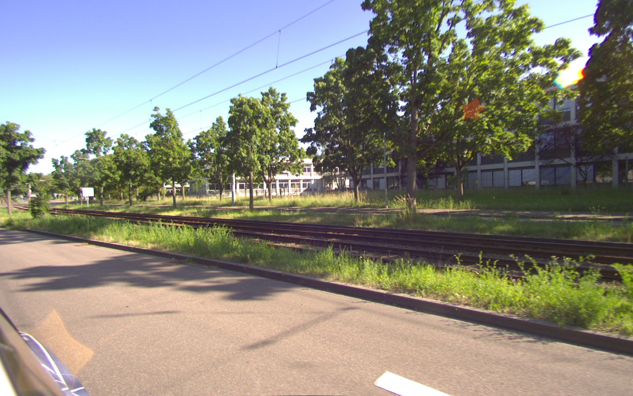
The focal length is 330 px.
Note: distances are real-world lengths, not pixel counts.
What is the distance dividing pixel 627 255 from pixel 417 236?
5420 mm

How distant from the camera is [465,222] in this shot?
45.2ft

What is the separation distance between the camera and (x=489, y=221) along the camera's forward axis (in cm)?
1361

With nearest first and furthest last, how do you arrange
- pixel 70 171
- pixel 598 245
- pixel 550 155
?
1. pixel 598 245
2. pixel 550 155
3. pixel 70 171

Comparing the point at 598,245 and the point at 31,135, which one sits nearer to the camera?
the point at 598,245

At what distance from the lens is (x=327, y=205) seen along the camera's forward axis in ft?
111

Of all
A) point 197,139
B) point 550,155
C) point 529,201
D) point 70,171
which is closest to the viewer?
point 529,201

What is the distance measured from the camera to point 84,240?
463 inches

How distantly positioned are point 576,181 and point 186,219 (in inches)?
1581

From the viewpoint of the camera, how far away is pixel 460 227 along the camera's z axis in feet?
41.1

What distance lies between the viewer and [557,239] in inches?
384

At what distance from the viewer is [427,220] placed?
14.3 m

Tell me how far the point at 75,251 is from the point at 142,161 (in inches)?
1219

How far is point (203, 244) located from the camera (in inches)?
331

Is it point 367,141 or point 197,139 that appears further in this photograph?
point 197,139

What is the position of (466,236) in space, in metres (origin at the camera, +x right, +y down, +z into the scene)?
(5.37, 1.33, 11.44)

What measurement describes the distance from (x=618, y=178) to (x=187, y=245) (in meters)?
41.8

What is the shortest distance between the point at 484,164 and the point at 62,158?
73.2 m

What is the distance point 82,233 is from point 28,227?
264 inches

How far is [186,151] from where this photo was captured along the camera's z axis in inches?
1244

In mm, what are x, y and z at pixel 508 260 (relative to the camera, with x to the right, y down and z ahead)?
(4352, 1366, 7286)

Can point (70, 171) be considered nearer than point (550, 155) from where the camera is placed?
No

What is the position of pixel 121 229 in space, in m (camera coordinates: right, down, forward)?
(-7.39, 1.24, 12.77)
